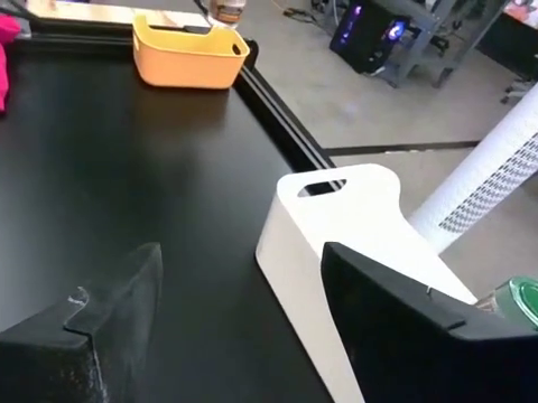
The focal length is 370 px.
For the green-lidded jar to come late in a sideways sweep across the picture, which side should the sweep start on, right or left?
Left
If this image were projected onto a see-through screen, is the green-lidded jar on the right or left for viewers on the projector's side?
Right
